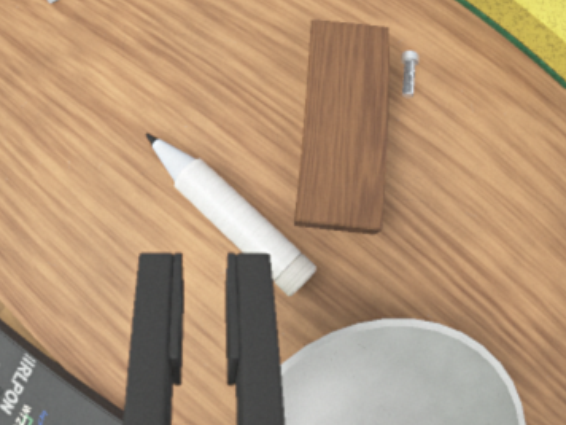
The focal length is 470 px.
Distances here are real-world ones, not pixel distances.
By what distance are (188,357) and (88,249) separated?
0.077 m

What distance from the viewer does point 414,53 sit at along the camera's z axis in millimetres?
229

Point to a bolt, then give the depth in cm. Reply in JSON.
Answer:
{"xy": [409, 72], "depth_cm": 23.0}

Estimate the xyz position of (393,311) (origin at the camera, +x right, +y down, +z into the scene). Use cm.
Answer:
(5.4, 4.7, 22.0)

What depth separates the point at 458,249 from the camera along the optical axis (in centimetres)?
22.3

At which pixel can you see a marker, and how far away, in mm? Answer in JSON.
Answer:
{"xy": [234, 215], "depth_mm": 210}

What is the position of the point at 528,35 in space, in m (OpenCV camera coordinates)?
(0.137, -0.094, 0.221)

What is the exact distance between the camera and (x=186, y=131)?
0.775 feet

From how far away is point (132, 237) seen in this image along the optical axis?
0.229 m

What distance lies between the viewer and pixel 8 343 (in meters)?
0.209

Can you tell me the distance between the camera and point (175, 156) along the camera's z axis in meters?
0.219

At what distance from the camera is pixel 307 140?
0.693 ft

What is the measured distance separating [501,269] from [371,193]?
3.25 inches

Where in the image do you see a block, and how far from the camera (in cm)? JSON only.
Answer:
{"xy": [345, 128], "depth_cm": 21.1}

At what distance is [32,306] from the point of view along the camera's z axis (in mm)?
225
